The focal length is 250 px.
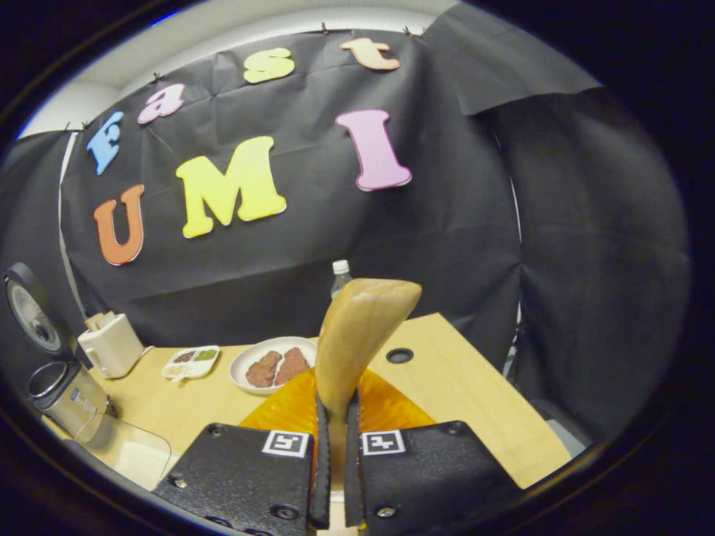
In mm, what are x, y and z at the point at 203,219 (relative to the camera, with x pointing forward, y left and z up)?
(599, 461, 171)

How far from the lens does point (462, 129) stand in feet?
2.033

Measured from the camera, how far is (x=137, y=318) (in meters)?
0.560

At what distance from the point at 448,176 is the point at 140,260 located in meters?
1.064

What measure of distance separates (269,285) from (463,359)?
1.784ft

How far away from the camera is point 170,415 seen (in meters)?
0.255

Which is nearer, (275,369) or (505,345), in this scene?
(275,369)

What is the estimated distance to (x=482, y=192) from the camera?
0.668 meters

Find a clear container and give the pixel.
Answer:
(126, 450)

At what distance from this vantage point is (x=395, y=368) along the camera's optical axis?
403 mm

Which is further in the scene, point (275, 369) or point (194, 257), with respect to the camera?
point (194, 257)

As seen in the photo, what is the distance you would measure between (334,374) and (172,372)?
1.903 feet

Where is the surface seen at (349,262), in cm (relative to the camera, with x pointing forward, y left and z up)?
(67.4, 2.2, 1.8)

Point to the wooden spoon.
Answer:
(356,335)

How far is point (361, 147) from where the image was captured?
60.8 cm

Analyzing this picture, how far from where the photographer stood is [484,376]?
322 millimetres

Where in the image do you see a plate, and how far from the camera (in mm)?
(243, 369), 422 mm

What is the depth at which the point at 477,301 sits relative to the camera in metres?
0.755
